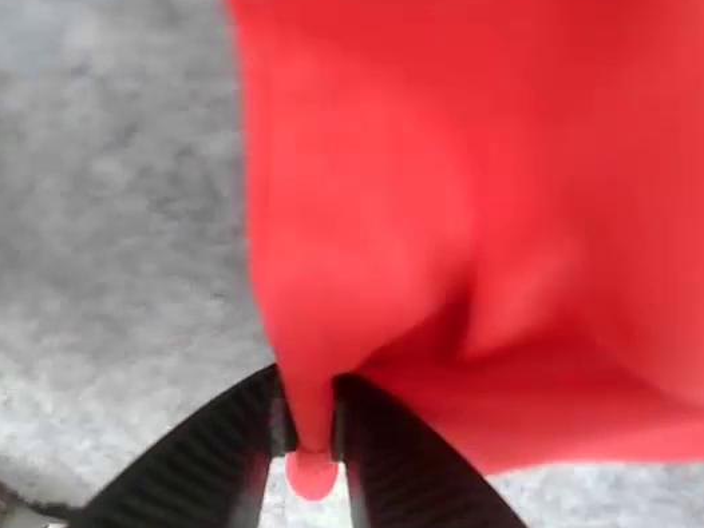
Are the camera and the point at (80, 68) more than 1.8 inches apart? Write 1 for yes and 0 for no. 1
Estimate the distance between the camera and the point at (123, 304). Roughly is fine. 5 inches
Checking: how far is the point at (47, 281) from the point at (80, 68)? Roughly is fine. 2 inches
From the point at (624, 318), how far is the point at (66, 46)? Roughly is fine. 4 inches
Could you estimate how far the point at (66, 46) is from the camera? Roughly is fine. 3 inches
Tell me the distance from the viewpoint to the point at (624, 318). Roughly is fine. 4 inches
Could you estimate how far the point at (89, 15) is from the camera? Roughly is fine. 3 inches
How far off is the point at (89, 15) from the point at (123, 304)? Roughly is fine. 2 inches
